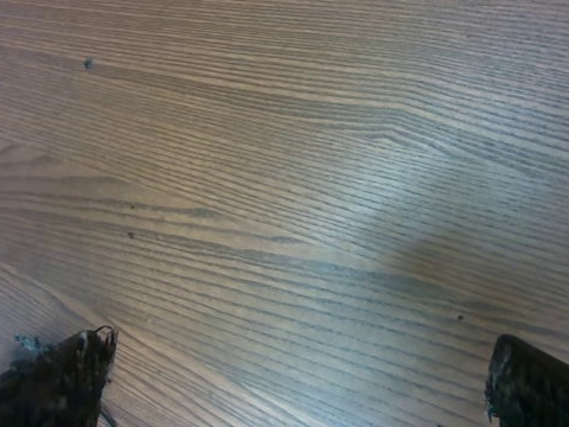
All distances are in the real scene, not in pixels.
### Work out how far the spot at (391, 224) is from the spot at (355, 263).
Approximately 3.6 centimetres.

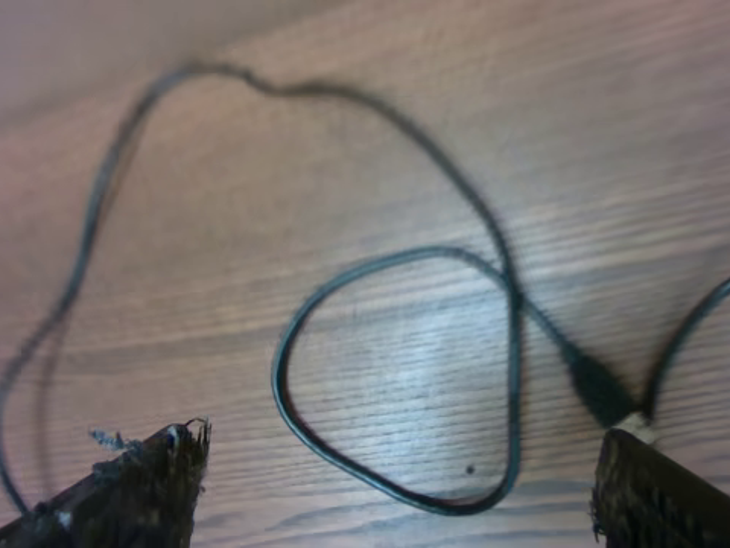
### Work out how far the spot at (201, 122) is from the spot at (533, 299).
Approximately 20.9 centimetres.

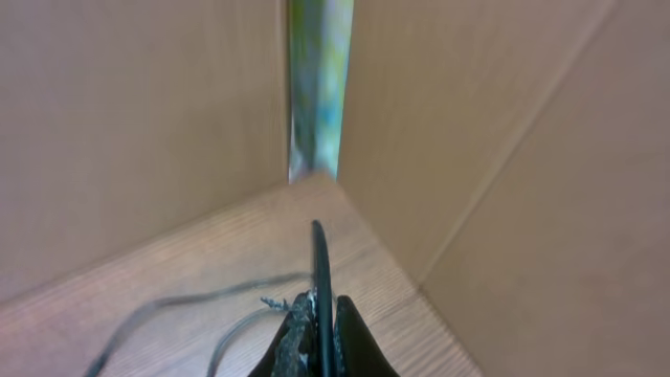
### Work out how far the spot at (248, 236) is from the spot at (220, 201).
Approximately 6.8 centimetres.

